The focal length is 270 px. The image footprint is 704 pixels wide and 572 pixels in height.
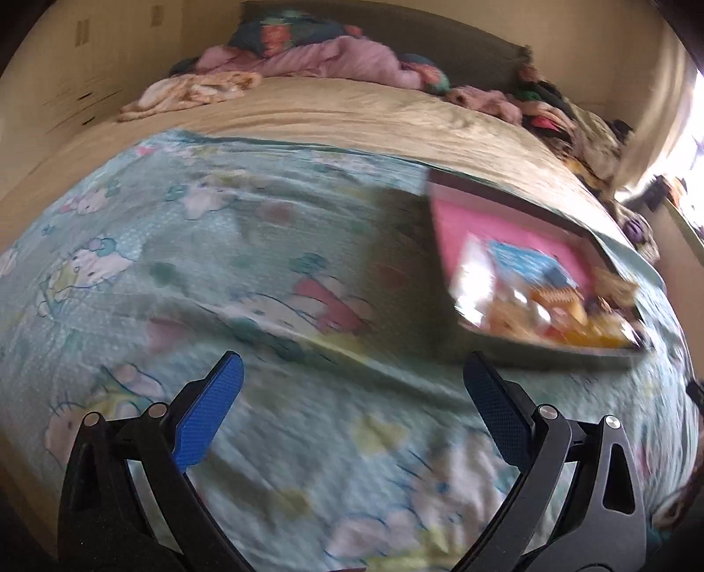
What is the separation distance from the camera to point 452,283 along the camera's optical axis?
0.560 feet

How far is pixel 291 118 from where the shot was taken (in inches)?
18.47

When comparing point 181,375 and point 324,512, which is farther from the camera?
point 181,375

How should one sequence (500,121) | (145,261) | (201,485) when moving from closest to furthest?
1. (201,485)
2. (145,261)
3. (500,121)

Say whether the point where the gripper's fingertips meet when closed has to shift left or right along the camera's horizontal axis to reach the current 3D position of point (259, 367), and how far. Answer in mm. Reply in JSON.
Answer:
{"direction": "left", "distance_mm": 51}

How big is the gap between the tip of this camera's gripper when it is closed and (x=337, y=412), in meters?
0.04

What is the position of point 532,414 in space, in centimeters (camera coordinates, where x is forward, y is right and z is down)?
(6.3, 5.6, 4.2)

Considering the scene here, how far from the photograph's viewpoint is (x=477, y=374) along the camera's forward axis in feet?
0.31

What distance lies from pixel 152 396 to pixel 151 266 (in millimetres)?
115

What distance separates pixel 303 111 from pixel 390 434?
636 millimetres

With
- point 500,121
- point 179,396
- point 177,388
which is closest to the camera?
point 179,396

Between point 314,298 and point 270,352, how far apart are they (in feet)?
0.18

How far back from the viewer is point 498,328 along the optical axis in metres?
0.17

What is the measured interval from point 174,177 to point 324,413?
0.32 metres

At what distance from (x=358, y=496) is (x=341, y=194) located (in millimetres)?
261

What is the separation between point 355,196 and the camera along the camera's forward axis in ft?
0.90

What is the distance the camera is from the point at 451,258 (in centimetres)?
23.6

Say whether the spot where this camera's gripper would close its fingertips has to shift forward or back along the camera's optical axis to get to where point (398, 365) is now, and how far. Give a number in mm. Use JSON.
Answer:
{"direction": "forward", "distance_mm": 29}

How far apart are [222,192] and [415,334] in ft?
0.76

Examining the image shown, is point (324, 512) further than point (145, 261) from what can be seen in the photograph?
No

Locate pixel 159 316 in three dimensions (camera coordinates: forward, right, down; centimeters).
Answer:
(14.4, -12.6, 2.4)

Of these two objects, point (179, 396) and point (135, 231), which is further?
point (135, 231)

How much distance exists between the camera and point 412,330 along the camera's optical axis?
0.18m

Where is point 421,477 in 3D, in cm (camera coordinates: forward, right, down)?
(11.4, 3.8, 10.6)

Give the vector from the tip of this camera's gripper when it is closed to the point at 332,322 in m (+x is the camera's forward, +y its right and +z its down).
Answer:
(0.043, -0.012, -0.008)

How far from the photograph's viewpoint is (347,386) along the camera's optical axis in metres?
0.14

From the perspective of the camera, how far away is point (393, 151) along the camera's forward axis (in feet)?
1.31
